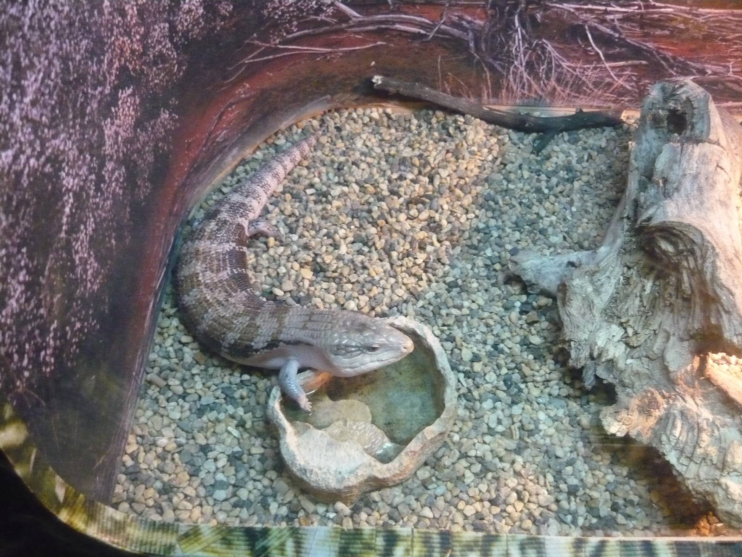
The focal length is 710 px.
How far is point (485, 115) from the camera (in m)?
0.866
